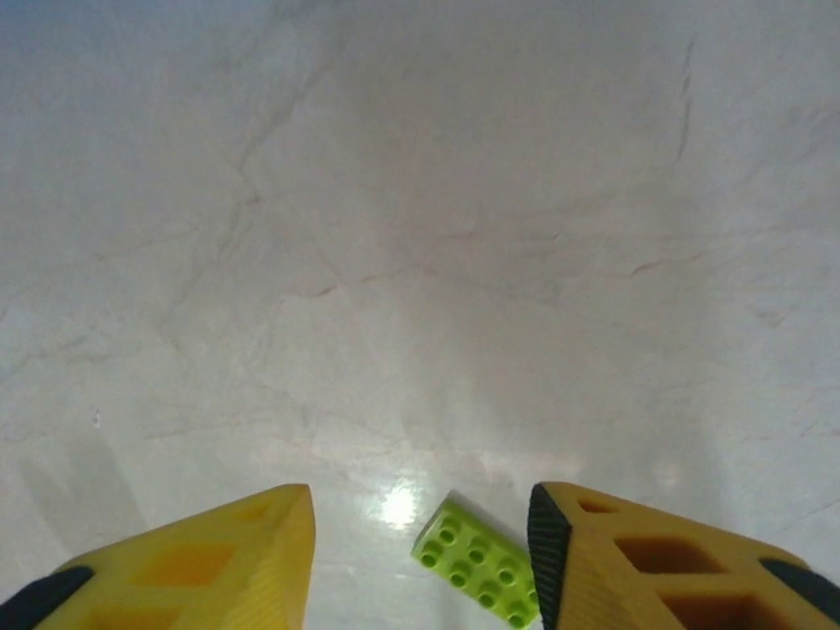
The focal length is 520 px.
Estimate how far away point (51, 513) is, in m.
0.306
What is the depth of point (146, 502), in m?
0.288
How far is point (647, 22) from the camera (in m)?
0.194
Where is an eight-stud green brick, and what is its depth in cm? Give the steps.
Location: (486, 565)
Edge pixels: (466, 592), (505, 536)
Apparent size = √((505 − 466)² + (592 − 536)²) = 68 px
Actual size ≈ 3.3 cm
Distance = focal length × actual size ÷ apparent size = 520 × 3.3 ÷ 68 = 25.2 cm
